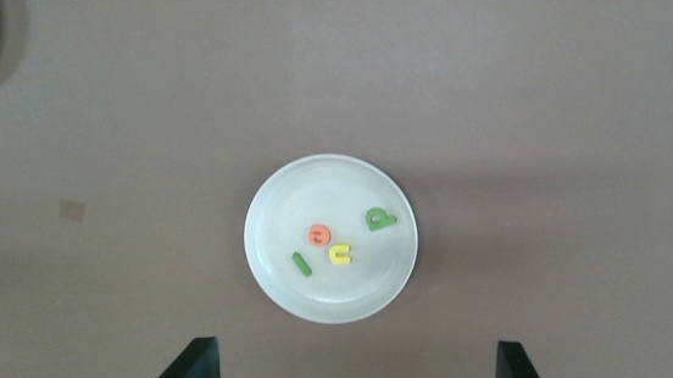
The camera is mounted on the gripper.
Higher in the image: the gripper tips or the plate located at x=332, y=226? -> the plate located at x=332, y=226
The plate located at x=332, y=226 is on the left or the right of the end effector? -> left
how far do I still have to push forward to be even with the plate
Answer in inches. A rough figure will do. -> 15
